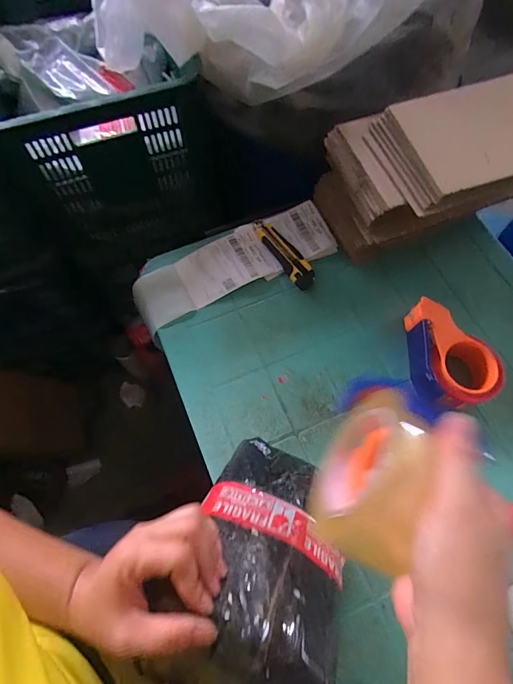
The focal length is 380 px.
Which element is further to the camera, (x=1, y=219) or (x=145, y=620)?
(x=1, y=219)

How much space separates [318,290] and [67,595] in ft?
1.70

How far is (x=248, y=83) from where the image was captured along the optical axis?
59.9 centimetres

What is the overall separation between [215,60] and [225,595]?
0.68m

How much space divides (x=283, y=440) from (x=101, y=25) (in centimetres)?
74.5

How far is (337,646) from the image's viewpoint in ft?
1.48

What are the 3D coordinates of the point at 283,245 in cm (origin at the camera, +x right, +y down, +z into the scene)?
(4.8, -16.9, 66.3)

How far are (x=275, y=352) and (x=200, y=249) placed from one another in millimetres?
229

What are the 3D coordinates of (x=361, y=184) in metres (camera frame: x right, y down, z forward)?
(0.145, -0.216, 0.523)

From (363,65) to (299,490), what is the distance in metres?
0.60

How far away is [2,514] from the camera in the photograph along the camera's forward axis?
321 mm

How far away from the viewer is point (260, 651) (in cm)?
26.2

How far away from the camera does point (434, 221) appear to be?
0.60 metres

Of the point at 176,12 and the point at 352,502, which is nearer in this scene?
the point at 352,502

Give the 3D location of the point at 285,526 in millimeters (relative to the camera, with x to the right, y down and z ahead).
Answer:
(26, 169, 347)

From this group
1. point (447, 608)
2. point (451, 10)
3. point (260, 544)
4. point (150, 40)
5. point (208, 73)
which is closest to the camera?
point (447, 608)

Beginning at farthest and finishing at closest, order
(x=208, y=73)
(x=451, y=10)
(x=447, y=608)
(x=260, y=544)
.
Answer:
(x=208, y=73), (x=451, y=10), (x=260, y=544), (x=447, y=608)

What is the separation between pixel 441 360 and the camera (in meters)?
0.55

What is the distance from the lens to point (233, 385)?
0.57m

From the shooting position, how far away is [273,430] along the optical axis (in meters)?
0.55

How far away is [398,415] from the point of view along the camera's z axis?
0.861ft

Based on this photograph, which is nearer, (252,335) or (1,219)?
(252,335)

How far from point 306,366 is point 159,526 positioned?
356 mm
